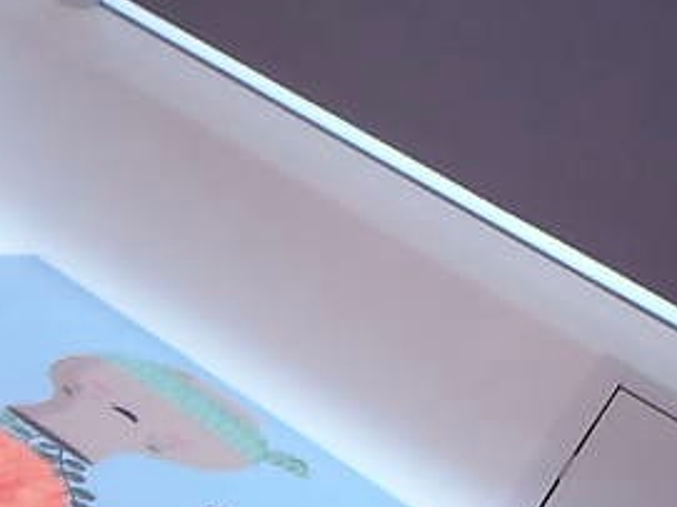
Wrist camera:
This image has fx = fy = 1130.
closest to cam between the surface at (543, 480) and the surface at (193, 201)? Answer: the surface at (543, 480)
Could you work out the distance between the surface at (543, 480) and the surface at (518, 415)? Roughly is fine. Answer: 3 cm
How far does the camera sit from the surface at (565, 221)? Roughly is fine. Answer: 46 cm
Tell me the distance from the viewpoint to the surface at (201, 320). Roughly is fine. Answer: 46 cm
Can you tell if the surface at (518, 415) is more than 30 cm away from the camera? True or false? Answer: true
distance camera the surface at (226, 308)
Roughly is fine. Answer: 46 cm
